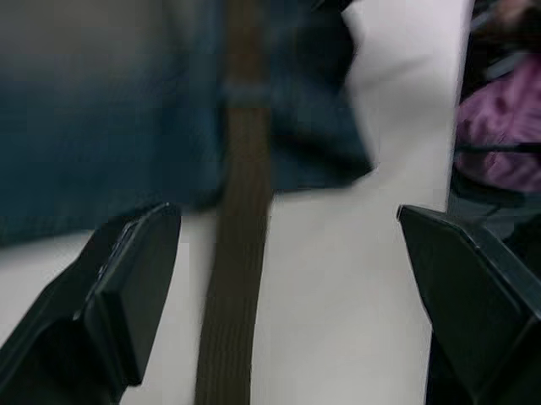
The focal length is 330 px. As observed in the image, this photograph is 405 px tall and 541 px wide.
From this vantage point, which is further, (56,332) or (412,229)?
(412,229)

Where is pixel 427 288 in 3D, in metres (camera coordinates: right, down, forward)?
(0.040, 0.023, 0.086)

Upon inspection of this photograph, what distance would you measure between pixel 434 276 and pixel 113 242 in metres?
0.07

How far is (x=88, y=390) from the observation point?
0.200ft

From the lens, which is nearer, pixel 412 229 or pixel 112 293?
pixel 112 293

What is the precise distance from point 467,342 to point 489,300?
0.01 meters

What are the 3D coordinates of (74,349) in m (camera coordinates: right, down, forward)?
(-0.034, 0.025, 0.057)

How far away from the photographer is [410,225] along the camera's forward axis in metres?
0.09

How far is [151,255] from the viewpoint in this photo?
7.5cm

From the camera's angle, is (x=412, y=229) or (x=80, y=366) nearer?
(x=80, y=366)

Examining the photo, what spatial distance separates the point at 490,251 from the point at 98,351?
76 mm

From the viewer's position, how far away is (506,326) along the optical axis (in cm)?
5.9

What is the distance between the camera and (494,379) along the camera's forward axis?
0.204 feet

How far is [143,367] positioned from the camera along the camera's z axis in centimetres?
6.9

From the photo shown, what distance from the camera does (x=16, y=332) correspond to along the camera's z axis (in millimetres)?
55

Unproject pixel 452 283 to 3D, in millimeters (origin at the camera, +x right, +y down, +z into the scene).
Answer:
(41, 18, 74)

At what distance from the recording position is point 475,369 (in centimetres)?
6.7

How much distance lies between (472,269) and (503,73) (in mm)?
887

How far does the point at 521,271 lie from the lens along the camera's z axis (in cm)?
6.3

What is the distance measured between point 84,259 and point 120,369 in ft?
0.07
